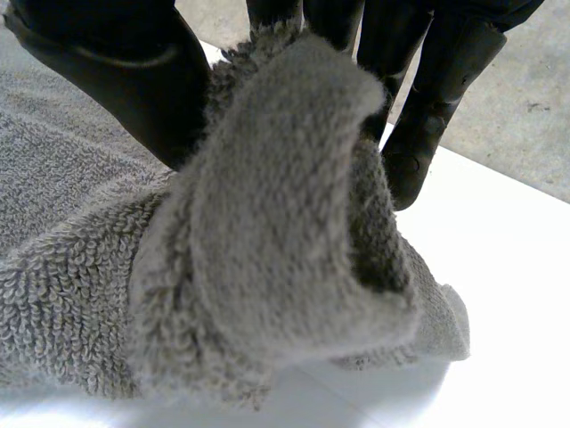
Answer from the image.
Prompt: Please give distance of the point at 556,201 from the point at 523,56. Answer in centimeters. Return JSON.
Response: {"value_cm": 21.8}

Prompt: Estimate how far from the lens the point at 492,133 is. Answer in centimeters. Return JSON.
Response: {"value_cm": 55.1}

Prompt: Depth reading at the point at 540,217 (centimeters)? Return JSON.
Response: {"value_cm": 43.1}

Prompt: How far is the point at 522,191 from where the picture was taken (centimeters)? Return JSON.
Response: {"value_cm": 51.1}

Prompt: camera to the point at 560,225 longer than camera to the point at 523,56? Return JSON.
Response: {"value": false}

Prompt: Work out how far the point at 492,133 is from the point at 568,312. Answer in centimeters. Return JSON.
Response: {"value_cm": 38.5}

